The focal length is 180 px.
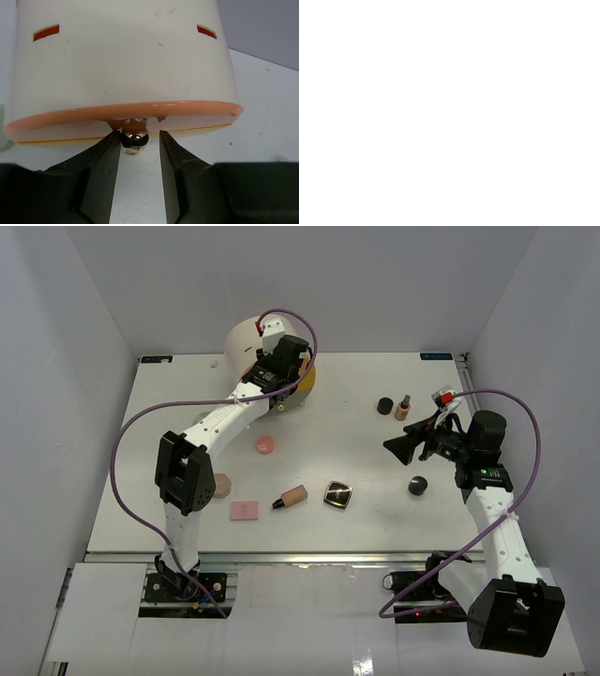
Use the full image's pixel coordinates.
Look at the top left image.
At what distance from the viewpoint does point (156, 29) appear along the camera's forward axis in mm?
123

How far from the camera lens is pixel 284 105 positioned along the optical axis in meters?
0.414

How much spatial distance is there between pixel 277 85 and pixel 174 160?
1.494ft

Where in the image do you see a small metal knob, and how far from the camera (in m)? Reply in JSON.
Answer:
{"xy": [134, 139], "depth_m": 0.142}

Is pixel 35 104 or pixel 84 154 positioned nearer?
pixel 84 154

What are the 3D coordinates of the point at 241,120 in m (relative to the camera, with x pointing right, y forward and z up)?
(0.204, 0.391, -0.013)

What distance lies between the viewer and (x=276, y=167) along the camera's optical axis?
34mm

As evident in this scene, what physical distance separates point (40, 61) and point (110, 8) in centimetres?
6.0

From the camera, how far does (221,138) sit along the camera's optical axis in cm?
37.7

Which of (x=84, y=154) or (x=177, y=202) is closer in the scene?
(x=177, y=202)

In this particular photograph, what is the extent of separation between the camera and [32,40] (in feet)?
0.418

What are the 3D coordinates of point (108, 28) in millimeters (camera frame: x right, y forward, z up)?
(-25, 120, 56)

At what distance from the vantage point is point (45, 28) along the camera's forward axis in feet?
0.413

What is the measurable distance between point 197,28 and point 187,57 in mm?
28

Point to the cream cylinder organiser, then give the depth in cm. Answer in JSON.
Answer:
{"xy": [122, 56], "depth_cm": 11.7}

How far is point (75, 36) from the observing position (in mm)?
121

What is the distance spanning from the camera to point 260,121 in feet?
1.301

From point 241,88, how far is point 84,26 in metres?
0.382

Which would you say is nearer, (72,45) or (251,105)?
(72,45)
